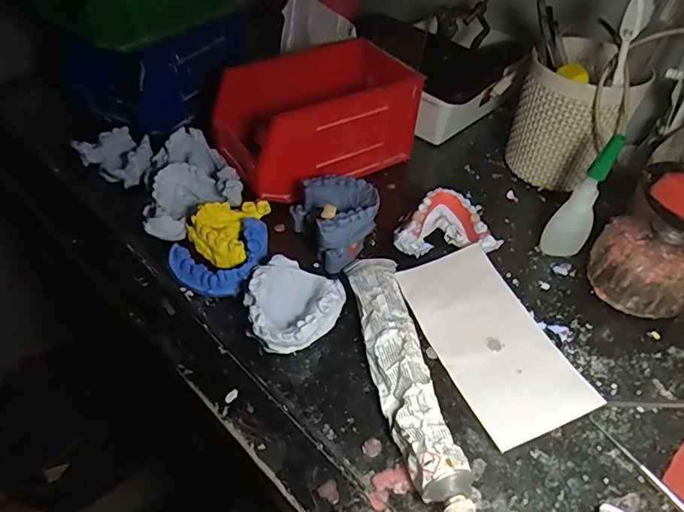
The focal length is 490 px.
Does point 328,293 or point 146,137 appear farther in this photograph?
point 146,137

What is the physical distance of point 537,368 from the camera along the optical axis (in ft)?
1.05

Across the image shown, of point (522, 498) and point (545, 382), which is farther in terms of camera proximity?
point (545, 382)

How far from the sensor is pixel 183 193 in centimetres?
42.2

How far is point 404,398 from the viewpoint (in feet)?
0.96

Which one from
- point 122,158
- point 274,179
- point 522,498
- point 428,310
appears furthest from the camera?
point 122,158

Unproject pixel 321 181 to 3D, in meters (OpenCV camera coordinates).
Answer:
(-0.017, -0.061, 0.400)

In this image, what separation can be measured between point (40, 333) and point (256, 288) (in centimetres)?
40.6

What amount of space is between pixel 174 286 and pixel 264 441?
0.14 m

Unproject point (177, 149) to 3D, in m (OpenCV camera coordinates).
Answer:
(-0.147, -0.096, 0.441)

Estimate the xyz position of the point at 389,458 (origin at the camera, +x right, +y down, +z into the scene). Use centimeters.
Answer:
(2.8, 11.7, 28.5)

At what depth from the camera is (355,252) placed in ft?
1.28

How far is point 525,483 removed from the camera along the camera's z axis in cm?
28.0

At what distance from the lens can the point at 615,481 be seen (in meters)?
0.28

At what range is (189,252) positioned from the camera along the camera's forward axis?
376 millimetres

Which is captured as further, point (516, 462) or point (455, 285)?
point (455, 285)

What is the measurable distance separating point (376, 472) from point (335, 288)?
0.12 metres

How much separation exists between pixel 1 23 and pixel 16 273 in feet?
0.85

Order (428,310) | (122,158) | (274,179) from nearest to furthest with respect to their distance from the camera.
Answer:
(428,310) < (274,179) < (122,158)

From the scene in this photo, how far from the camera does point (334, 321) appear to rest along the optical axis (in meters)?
0.34

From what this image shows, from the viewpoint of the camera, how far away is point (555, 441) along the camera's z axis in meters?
0.30

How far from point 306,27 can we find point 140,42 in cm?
17.9

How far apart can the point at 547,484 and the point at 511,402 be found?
4.9 centimetres
